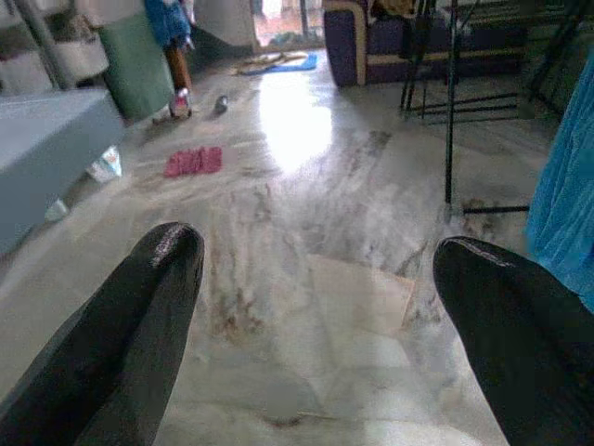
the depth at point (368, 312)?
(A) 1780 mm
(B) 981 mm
B
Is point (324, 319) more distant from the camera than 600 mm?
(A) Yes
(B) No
A
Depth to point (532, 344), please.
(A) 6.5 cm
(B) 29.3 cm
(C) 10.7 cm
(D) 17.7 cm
A
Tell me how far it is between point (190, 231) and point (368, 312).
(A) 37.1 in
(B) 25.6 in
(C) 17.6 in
A
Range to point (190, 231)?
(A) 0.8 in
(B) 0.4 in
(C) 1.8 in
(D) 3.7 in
D
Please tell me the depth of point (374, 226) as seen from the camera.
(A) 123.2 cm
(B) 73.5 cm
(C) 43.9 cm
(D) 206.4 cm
A
